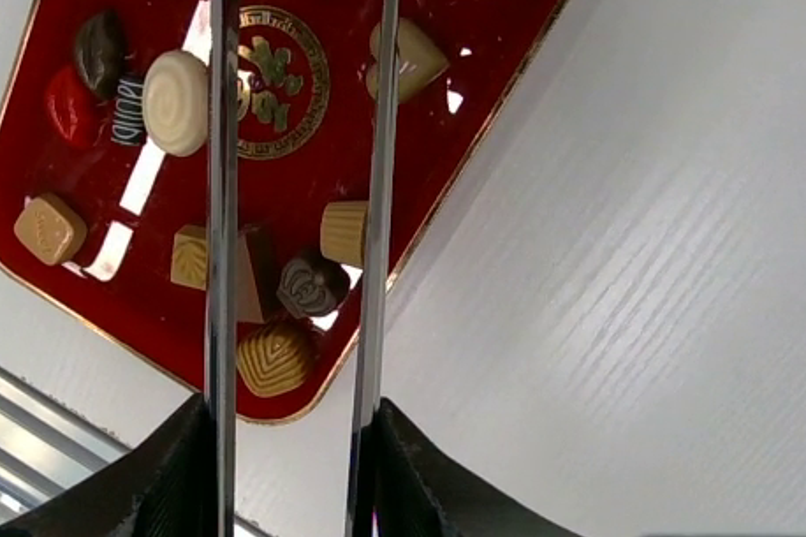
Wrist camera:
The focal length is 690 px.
The estimated width of the chocolate at (99,43) is 1.8 centimeters.
The object referred to as the chocolate at (99,43) is roughly 3.0 centimeters long.
The distance between the lens and the chocolate at (99,43) is 25.9 centimeters.
